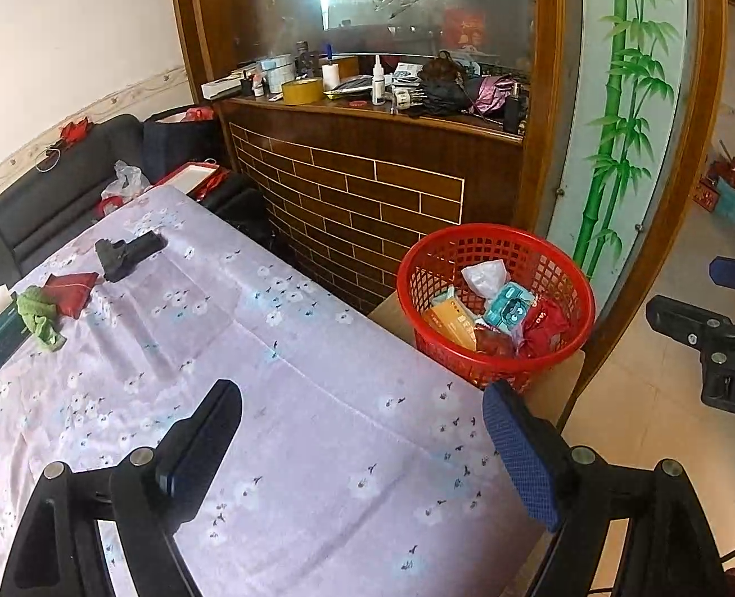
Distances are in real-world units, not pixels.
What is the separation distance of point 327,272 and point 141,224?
0.646 m

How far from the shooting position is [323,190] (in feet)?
2.866

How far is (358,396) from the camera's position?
29.3cm

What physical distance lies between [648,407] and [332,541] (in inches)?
51.69

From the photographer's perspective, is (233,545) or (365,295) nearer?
(233,545)

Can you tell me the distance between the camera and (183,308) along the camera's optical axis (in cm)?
38.9

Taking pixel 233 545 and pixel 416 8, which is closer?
pixel 233 545

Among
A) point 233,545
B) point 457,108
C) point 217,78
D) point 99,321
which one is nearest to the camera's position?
point 233,545

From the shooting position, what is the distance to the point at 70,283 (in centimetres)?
41.1

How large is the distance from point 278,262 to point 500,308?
279 millimetres

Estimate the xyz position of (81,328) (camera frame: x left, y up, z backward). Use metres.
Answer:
(0.405, -0.045, -0.365)

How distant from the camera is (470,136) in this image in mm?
544

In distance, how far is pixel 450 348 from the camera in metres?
0.274

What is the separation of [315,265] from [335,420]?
35.39 inches

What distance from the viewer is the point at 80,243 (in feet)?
1.756

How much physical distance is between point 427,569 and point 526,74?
75.2 cm

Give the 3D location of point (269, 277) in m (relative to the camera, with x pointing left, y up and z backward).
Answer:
(0.118, 0.025, -0.407)

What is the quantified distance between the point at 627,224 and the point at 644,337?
3.125ft

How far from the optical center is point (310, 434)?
27.0 cm

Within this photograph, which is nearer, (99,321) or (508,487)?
(508,487)

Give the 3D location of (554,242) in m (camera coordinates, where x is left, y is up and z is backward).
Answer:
(-0.425, 0.125, -0.699)

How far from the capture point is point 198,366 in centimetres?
32.5

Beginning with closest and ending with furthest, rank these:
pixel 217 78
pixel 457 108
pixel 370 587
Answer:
pixel 370 587 < pixel 457 108 < pixel 217 78
